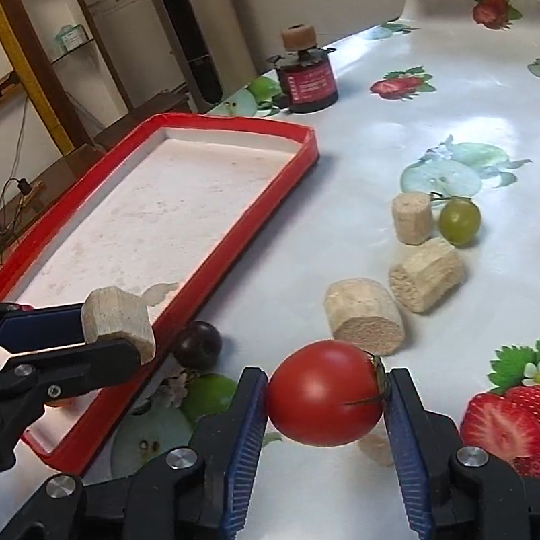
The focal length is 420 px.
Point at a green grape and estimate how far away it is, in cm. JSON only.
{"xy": [458, 221], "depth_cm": 23.0}
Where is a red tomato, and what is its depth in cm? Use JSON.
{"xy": [323, 396], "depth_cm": 10.8}
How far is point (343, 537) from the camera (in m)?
0.149
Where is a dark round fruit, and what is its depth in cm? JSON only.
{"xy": [198, 345], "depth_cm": 21.2}
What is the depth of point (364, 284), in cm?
20.0
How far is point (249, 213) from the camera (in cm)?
26.3
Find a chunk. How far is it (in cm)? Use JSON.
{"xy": [114, 315], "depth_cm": 15.4}
